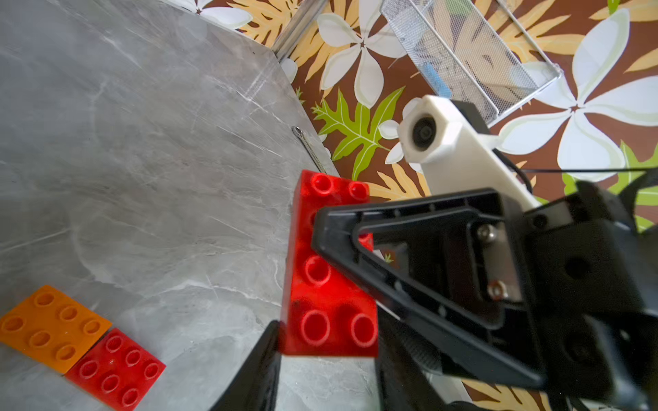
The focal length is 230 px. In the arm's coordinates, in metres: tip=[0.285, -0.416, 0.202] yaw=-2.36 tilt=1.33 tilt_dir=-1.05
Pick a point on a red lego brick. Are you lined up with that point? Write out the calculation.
Red lego brick: at (117, 371)
Going straight down, the gripper lands at: (327, 333)
Gap right in the picture ≈ -0.038 m
Gap up in the picture ≈ 0.001 m
Picture right, in the arm's axes = (cos(yaw), sin(yaw)) = (cos(-2.36), sin(-2.36)) = (-0.710, -0.704)
Picture up, in the arm's axes = (-sin(yaw), cos(yaw)) = (0.704, -0.710)
Move = gap right × picture right + gap up × picture up = -0.038 × (-0.710, -0.704) + 0.001 × (0.704, -0.710) = (0.028, 0.026) m
Target = tip + move = (0.285, -0.416) + (0.028, 0.026) = (0.313, -0.390) m
Distance to move = √(0.028² + 0.026²) = 0.038 m
Lined up (within 0.02 m)? 0.038 ≥ 0.02, so no
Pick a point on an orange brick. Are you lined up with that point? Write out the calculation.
Orange brick: at (58, 341)
Going straight down, the gripper lands at: (327, 333)
Gap right in the picture ≈ -0.076 m
Gap up in the picture ≈ 0.012 m, after correcting for the viewing angle (in raw pixels, the point is below the landing spot)
Picture right, in the arm's axes = (cos(yaw), sin(yaw)) = (cos(-2.36), sin(-2.36)) = (-0.710, -0.704)
Picture up, in the arm's axes = (-sin(yaw), cos(yaw)) = (0.704, -0.710)
Move = gap right × picture right + gap up × picture up = -0.076 × (-0.710, -0.704) + 0.012 × (0.704, -0.710) = (0.062, 0.045) m
Target = tip + move = (0.285, -0.416) + (0.062, 0.045) = (0.347, -0.371) m
Distance to move = √(0.062² + 0.045²) = 0.077 m
Lined up (within 0.02 m)? 0.077 ≥ 0.02, so no
